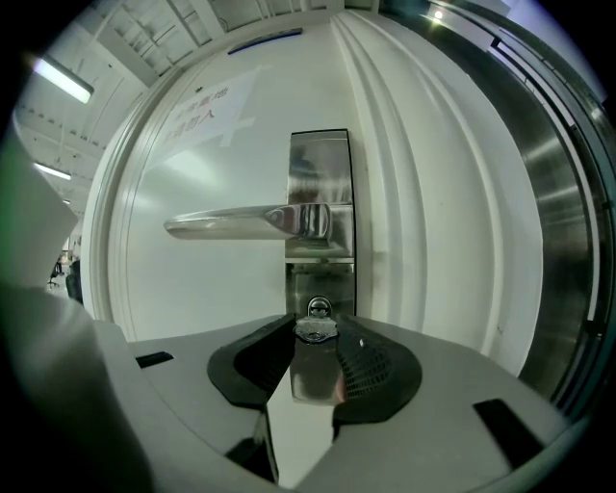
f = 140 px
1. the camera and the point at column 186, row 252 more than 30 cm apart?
No.
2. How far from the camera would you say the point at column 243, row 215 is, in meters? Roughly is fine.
It's about 0.08 m away.
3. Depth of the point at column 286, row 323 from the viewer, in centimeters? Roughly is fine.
Its depth is about 9 cm.
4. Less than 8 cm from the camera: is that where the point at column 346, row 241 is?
No.
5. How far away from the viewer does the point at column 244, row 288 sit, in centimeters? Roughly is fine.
Roughly 15 cm from the viewpoint.
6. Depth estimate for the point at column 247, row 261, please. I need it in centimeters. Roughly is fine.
Estimated at 15 cm.
